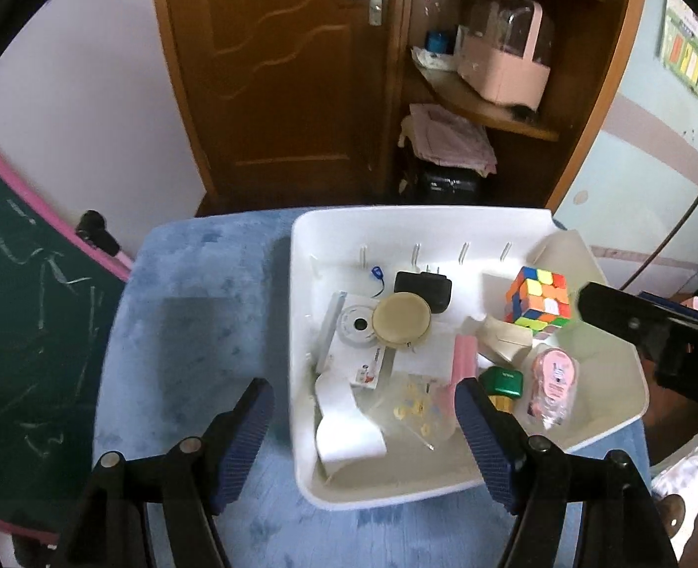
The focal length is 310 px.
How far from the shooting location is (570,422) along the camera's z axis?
8.99 inches

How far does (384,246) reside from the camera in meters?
0.313

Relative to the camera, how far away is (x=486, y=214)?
0.930ft

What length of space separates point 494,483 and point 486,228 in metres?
0.281

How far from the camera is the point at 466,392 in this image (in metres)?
0.098

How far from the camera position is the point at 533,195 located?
0.683m

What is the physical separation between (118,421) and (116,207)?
0.765m

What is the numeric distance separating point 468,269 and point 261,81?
3.518 ft

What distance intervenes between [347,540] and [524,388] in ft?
0.669

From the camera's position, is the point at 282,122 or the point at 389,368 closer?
the point at 389,368

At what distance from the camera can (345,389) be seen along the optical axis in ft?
0.758

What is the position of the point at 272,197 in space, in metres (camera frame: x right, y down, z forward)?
(-0.368, -0.418, 1.400)

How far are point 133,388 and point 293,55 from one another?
1.112m

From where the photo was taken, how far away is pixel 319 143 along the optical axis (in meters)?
1.186

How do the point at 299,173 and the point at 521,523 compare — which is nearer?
the point at 521,523

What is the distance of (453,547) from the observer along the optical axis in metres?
0.175

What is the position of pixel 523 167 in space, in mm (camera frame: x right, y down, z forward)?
(486, -338, 715)

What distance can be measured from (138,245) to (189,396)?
0.849 meters

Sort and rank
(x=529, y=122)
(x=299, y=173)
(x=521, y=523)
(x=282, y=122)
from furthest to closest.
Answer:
1. (x=299, y=173)
2. (x=282, y=122)
3. (x=529, y=122)
4. (x=521, y=523)

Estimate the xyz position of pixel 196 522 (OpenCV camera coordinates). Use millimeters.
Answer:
(-35, 52, 45)

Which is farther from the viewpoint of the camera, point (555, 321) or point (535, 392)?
point (555, 321)

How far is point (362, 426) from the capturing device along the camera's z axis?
220 mm

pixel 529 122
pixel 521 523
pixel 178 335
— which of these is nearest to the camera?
pixel 521 523
